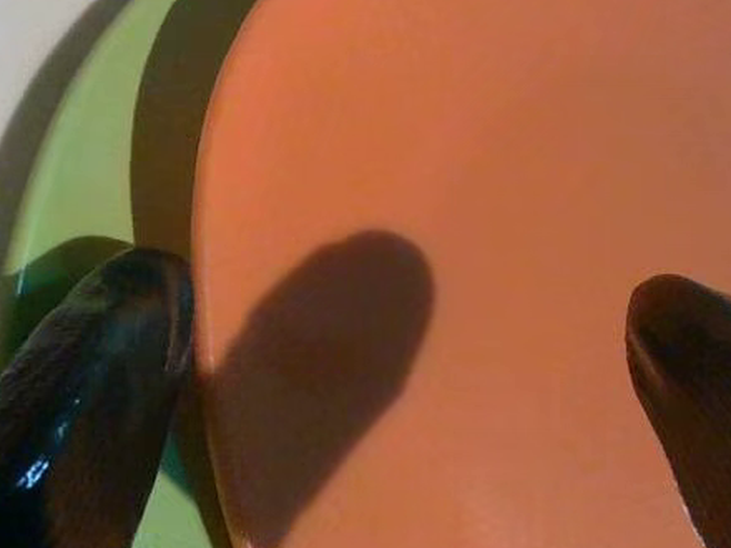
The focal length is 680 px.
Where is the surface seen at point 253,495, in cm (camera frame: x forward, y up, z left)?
(9.3, -3.0, 1.5)

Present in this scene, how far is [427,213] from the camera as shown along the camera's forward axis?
0.13m

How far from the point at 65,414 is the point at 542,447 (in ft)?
0.30

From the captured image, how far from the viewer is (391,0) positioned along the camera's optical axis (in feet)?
0.43

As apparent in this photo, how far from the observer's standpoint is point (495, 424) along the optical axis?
12.6 cm

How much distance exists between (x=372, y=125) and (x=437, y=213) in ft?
0.07

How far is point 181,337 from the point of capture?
0.09 m

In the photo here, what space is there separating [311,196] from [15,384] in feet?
0.19

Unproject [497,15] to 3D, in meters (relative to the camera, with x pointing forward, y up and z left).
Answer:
(0.149, 0.058, -0.029)

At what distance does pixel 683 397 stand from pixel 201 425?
6.4cm

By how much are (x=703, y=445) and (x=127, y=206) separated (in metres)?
0.09

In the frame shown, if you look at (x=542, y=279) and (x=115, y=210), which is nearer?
(x=115, y=210)

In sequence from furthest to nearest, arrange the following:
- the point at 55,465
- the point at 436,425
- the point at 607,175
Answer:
1. the point at 607,175
2. the point at 436,425
3. the point at 55,465

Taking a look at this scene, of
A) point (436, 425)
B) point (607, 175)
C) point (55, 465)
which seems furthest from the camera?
point (607, 175)

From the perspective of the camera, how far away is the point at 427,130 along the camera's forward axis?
0.13 m

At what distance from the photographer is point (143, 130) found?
113 mm

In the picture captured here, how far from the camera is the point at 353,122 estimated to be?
12.1cm

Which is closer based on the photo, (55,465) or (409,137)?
(55,465)

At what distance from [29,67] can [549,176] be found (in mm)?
107

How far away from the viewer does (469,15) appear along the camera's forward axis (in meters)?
0.14

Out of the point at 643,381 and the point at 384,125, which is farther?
the point at 384,125

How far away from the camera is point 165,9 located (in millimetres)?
124

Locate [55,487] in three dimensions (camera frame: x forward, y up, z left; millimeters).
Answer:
(62, -20, 28)
